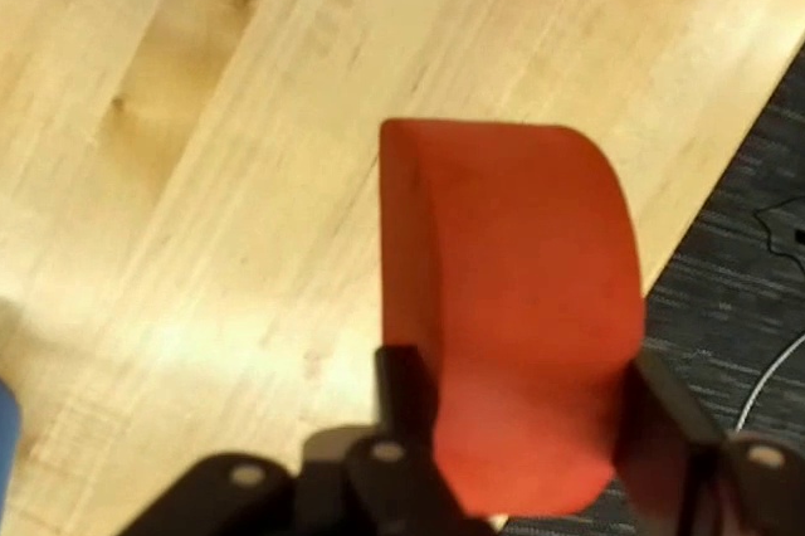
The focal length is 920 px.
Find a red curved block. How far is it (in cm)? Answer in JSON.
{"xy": [511, 274], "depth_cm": 16.0}
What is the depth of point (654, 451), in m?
0.15
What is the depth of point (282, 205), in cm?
31.5
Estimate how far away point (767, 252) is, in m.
1.65
